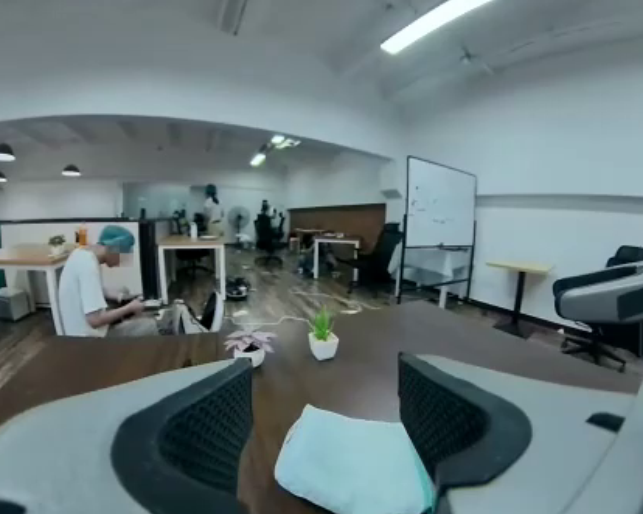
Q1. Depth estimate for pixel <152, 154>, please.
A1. Roughly 4.18 meters

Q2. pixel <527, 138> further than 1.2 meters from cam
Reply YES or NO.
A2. YES

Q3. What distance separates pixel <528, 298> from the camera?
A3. Roughly 2.15 meters

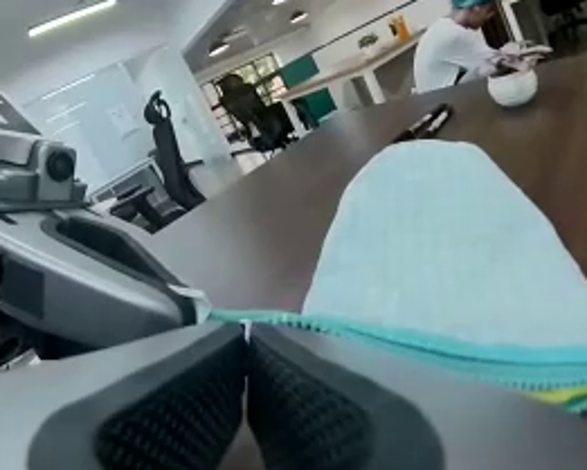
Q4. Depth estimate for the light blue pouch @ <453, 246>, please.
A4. Roughly 0.20 meters

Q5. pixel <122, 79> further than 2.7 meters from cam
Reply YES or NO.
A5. YES

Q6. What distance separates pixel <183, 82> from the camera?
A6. Roughly 5.12 meters

